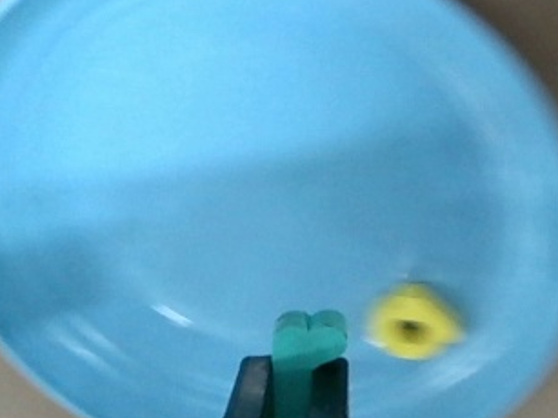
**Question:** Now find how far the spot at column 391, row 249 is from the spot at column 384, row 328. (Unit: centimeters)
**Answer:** 2.9

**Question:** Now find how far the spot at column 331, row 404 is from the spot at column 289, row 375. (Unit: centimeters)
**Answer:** 1.6

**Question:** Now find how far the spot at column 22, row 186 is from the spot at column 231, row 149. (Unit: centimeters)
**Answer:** 6.9

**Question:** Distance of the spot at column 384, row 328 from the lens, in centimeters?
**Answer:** 24.1

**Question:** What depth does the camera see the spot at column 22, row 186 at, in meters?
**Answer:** 0.233

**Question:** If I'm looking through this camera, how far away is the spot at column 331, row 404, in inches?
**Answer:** 5.6

